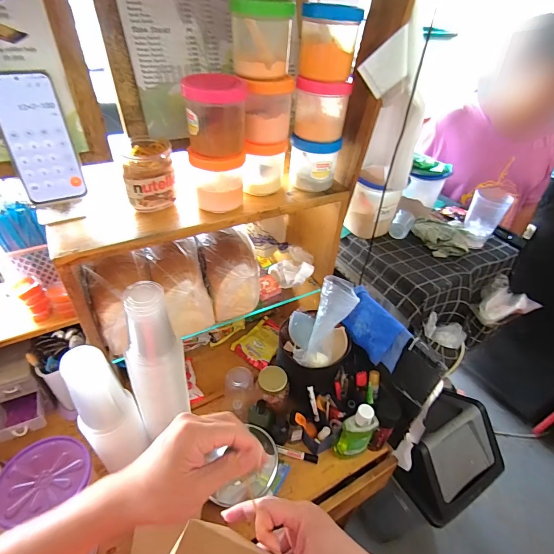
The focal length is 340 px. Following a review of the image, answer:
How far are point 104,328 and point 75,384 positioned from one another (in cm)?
9.3

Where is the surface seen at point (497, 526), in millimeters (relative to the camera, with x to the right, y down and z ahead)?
(947, 1073, 1478)

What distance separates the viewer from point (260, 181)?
623 millimetres

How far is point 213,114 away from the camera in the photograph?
18.93 inches

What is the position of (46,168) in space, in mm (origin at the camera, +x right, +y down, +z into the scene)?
(-324, -152, 482)

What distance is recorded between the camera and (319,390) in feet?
2.50

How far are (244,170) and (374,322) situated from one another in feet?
1.33

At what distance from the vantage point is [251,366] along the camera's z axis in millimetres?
908

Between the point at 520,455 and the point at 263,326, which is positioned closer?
the point at 263,326

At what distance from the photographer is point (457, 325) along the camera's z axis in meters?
0.85

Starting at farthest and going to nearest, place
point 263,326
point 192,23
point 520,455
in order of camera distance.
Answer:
point 520,455, point 263,326, point 192,23

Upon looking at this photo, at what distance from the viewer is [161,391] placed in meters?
0.61

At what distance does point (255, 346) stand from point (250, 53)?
670 millimetres

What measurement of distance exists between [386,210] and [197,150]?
538 millimetres

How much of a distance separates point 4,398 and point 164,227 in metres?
0.55

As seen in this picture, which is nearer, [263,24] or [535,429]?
[263,24]

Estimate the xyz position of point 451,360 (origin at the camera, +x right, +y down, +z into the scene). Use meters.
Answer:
(0.420, 0.201, 0.827)

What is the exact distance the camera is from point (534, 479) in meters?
1.61

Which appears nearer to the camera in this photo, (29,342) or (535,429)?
(29,342)

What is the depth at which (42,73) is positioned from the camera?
45.8 centimetres

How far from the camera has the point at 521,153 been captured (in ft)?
3.79

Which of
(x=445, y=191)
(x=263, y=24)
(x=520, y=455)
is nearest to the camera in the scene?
(x=263, y=24)

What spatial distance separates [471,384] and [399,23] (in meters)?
2.00
